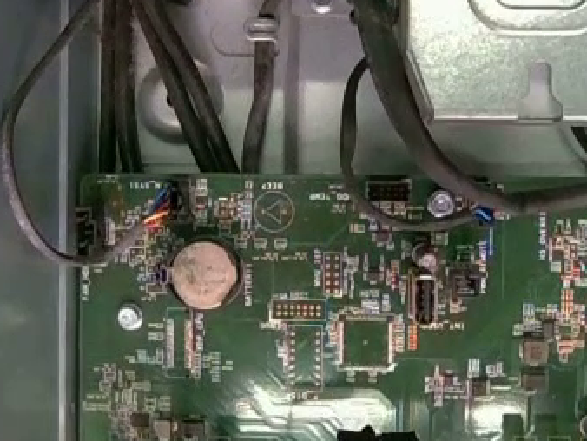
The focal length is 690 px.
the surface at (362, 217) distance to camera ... 207 mm.
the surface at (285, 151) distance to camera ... 224 mm.
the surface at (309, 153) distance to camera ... 223 mm.
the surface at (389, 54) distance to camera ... 132 mm.
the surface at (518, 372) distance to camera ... 206 mm.
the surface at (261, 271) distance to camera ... 211 mm.
